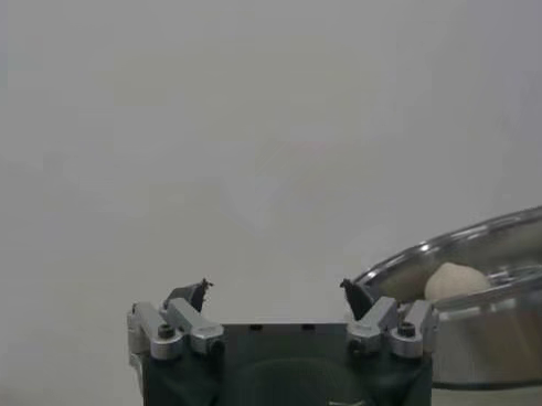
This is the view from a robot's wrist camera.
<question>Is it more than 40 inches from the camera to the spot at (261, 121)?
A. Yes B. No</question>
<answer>B.</answer>
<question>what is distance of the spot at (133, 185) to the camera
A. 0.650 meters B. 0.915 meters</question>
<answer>A.</answer>
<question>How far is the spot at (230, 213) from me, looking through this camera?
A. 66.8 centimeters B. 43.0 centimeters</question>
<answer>A.</answer>
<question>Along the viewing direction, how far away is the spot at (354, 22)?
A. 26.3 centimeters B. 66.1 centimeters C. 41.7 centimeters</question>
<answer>B.</answer>
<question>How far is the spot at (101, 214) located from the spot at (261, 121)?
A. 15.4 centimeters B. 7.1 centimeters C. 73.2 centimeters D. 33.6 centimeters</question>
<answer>D.</answer>
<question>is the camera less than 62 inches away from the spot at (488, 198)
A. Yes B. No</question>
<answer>A.</answer>
